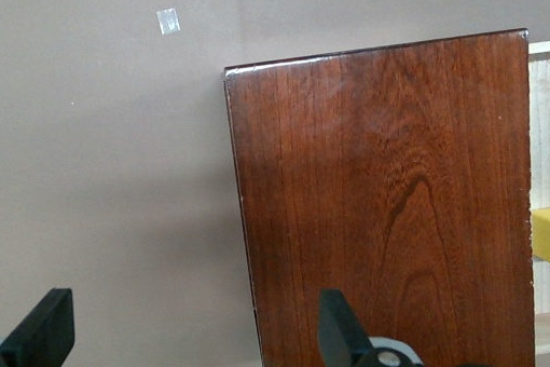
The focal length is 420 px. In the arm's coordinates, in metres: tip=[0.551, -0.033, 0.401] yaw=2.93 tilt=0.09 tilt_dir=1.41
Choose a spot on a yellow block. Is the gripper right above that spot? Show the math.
Yellow block: pixel (547, 220)
Spot straight below the gripper: (212, 142)
Error right in the image ~ 0.350 m
Error up in the image ~ -0.066 m
Image right, in the arm's axes = (cos(yaw), sin(yaw)) = (cos(2.93), sin(2.93)) = (-0.978, 0.210)
Image up, in the arm's axes = (-sin(yaw), cos(yaw)) = (-0.210, -0.978)
Move = error right * image right + error up * image up = 0.350 * (-0.978, 0.210) + (-0.066) * (-0.210, -0.978) = (-0.328, 0.138) m
Goal = tip + move = (0.551, -0.033) + (-0.328, 0.138) = (0.223, 0.105) m
Length of the move = sqrt((-0.328)**2 + 0.138**2) = 0.356 m
Lined up (within 0.02 m)? 0.356 >= 0.02, so no
